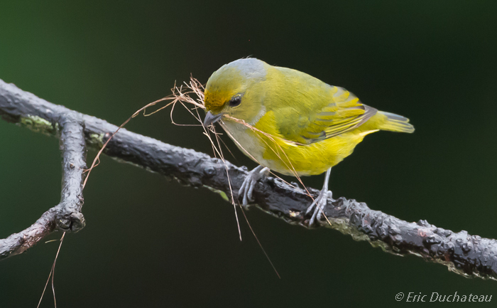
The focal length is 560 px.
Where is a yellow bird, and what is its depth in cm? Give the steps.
Position in the image: (290, 121)
Edge pixels: (205, 97), (412, 131)
Apparent span = √((412 - 205)² + (131 - 97)²) = 210 px
Actual span ≈ 9.0 cm
Distance = focal length · actual span / apparent span = 560 · 9.0 / 210 = 24.0 cm
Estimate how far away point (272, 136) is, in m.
0.23
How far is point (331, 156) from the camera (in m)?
0.25
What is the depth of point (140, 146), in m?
0.27
